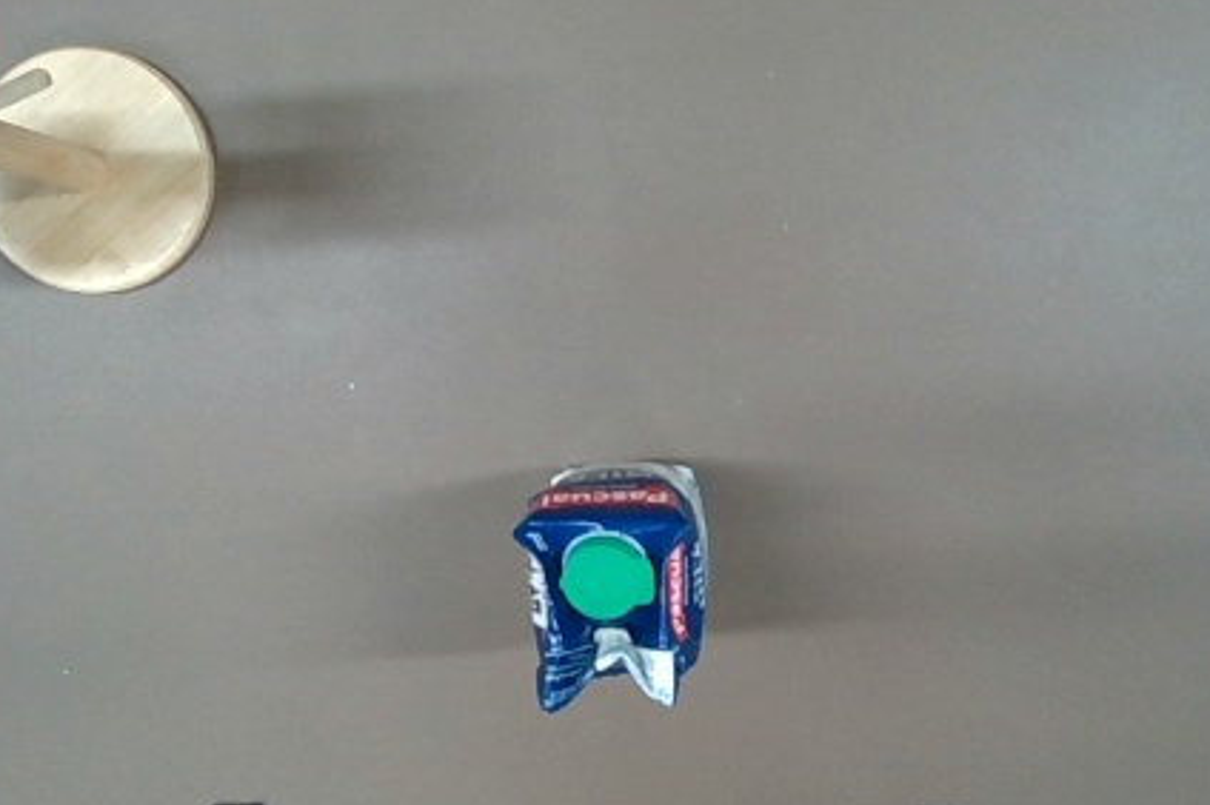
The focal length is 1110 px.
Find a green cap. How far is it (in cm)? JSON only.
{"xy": [609, 575], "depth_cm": 41.1}
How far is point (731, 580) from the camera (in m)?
0.609
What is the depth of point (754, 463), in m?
0.601
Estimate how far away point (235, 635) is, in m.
0.610
